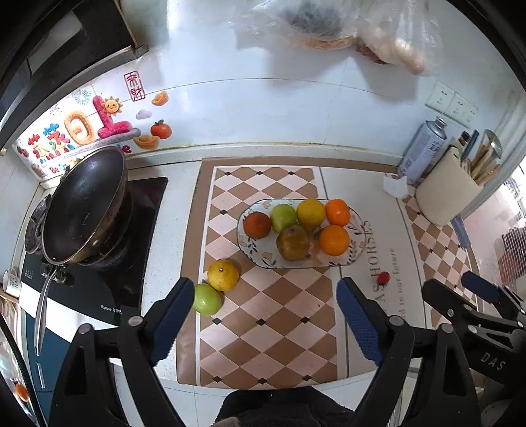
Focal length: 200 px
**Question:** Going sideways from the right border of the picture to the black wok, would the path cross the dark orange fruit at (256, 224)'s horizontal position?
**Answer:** yes

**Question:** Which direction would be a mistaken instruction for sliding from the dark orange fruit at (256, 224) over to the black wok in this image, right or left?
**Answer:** right

